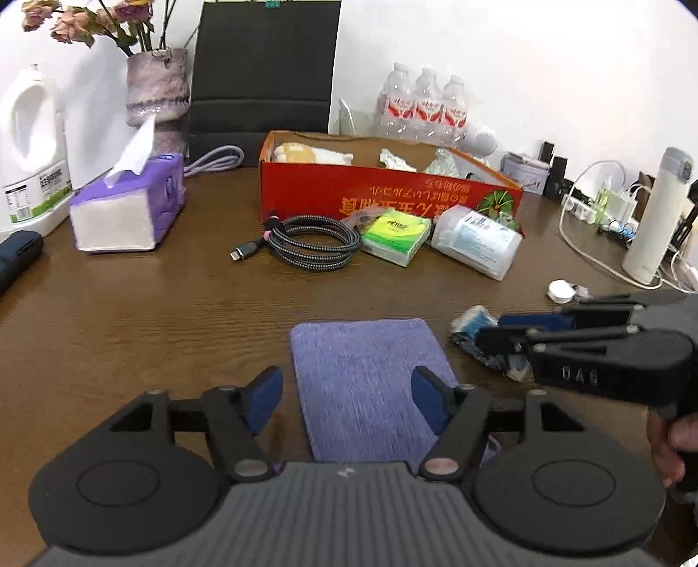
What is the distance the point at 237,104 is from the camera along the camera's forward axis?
1.565 feet

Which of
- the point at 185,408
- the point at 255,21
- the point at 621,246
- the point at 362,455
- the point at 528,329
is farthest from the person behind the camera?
the point at 621,246

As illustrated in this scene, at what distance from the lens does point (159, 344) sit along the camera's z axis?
0.190 m

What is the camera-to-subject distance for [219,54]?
0.416 metres

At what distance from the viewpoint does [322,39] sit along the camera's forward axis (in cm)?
43.1

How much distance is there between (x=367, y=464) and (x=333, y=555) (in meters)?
0.025

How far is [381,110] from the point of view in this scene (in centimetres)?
58.7

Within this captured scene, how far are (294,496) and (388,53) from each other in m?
0.725

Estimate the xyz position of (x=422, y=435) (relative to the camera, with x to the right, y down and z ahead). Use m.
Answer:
(0.040, 0.076, 0.158)

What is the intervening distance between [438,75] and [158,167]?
59.6 cm

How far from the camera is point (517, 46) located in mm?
520

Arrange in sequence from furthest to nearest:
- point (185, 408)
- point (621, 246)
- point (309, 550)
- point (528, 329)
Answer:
1. point (621, 246)
2. point (528, 329)
3. point (185, 408)
4. point (309, 550)

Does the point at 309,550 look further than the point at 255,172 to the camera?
No

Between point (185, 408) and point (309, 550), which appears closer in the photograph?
point (309, 550)

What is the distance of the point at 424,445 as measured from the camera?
153 mm

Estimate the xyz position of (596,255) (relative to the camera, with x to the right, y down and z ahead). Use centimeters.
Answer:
(41.1, -6.0, 42.0)

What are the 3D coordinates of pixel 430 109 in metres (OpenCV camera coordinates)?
(0.169, -0.372, 0.574)

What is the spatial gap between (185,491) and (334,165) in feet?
1.026

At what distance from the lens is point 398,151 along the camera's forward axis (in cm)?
52.3

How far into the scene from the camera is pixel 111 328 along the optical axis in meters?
0.193

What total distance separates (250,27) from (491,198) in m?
0.483

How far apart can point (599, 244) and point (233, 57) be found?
73.6 cm
